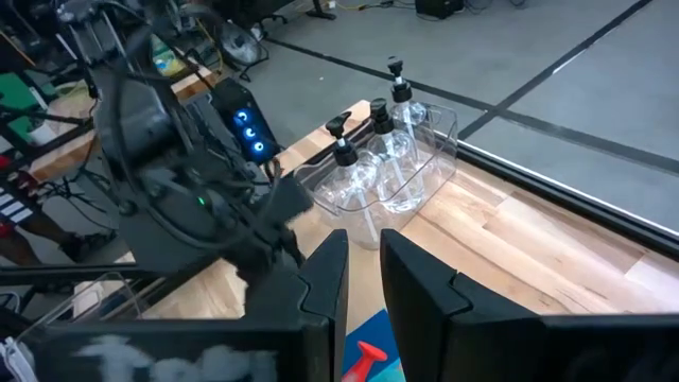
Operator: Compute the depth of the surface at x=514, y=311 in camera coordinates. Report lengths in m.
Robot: Approx. 0.06 m.
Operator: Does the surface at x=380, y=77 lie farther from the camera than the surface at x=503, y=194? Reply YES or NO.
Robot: YES.
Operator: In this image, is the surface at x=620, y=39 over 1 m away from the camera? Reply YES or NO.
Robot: YES.
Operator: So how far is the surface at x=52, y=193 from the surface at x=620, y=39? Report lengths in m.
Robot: Approx. 3.25 m.
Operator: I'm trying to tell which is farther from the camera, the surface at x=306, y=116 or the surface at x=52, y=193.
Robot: The surface at x=306, y=116.
